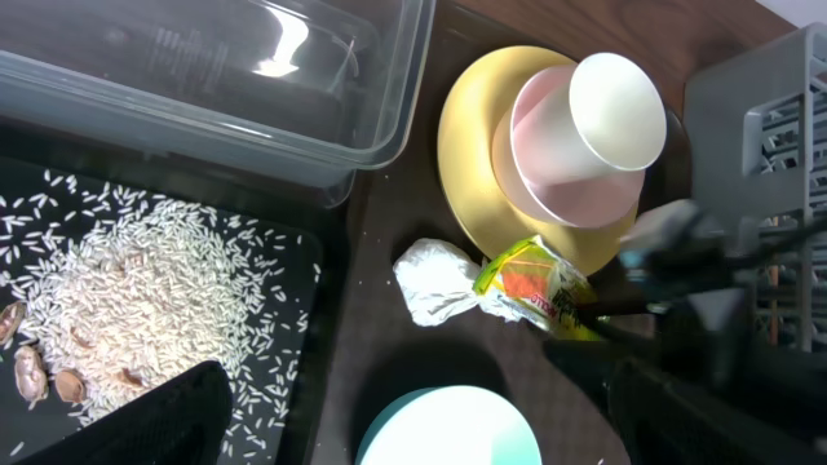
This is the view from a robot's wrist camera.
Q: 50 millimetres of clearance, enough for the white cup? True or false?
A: false
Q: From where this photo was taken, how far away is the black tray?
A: around 247 millimetres
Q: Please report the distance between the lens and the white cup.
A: around 251 millimetres
